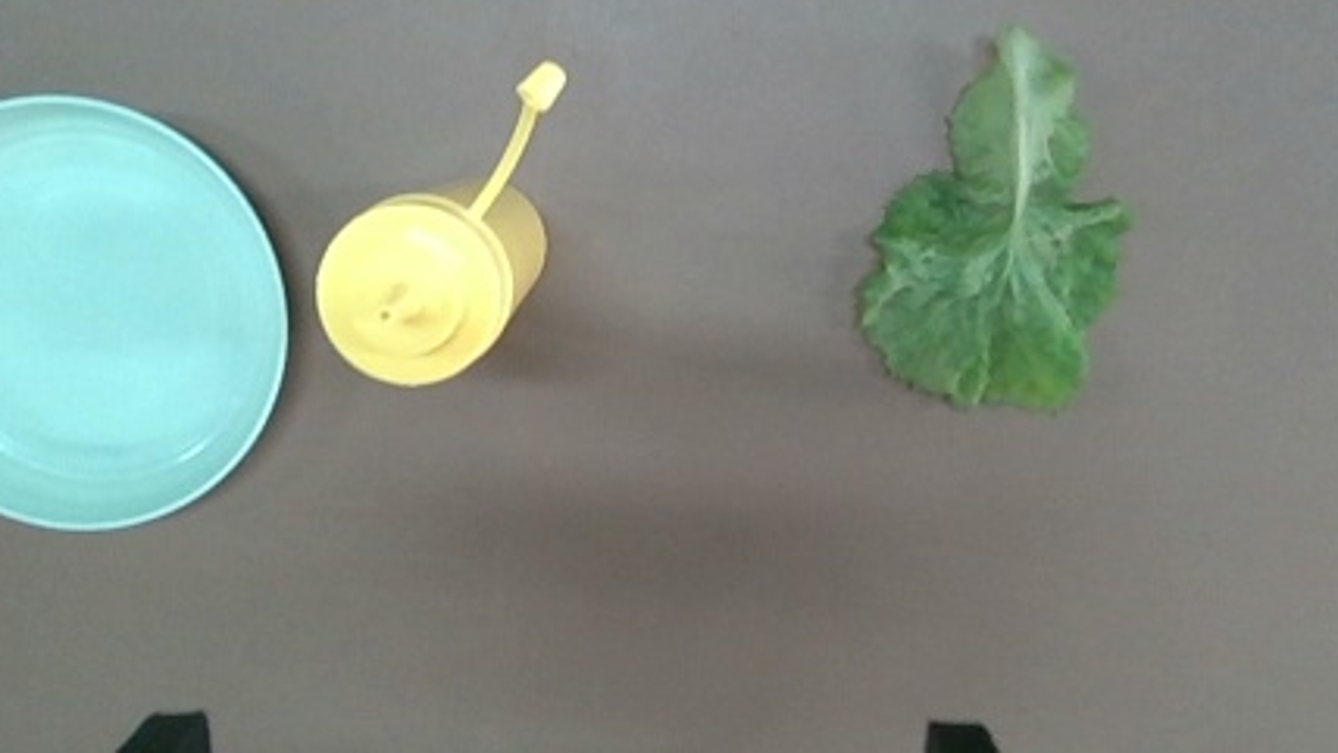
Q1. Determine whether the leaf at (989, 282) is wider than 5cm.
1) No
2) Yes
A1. 2)

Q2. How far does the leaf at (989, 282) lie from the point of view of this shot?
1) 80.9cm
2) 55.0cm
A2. 2)

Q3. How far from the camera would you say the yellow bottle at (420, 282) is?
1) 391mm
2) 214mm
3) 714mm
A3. 1)

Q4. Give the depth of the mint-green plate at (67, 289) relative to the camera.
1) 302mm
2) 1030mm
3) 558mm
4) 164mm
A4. 3)

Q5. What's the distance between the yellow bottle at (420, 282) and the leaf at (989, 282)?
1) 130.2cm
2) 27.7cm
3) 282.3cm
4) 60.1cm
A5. 2)

